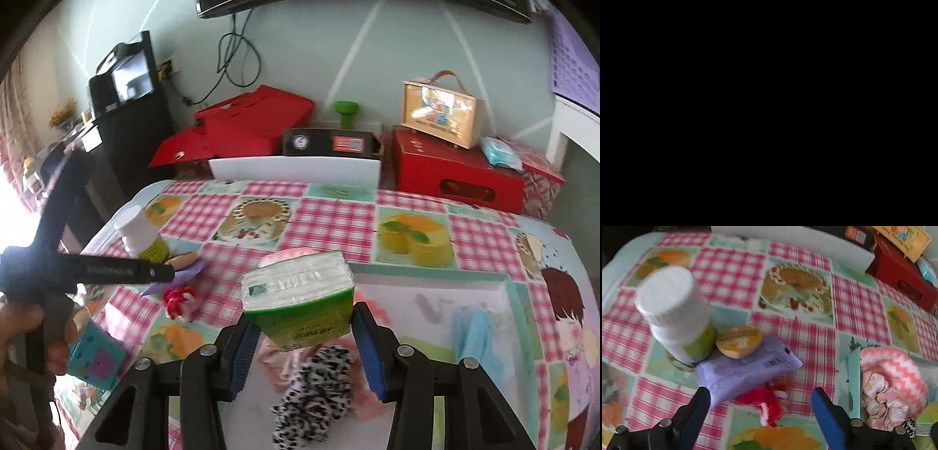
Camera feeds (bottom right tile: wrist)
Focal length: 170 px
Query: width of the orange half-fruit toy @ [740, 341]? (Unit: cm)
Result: Close to 5.1 centimeters.
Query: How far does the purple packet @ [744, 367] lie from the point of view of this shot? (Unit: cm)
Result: Estimated at 16.2 centimeters.
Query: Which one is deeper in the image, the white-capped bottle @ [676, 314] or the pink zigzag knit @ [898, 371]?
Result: The pink zigzag knit, by depth.
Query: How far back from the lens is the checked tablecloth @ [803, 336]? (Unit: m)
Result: Approximately 0.218 meters.
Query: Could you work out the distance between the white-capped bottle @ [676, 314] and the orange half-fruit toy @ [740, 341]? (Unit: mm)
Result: Roughly 80 millimeters.
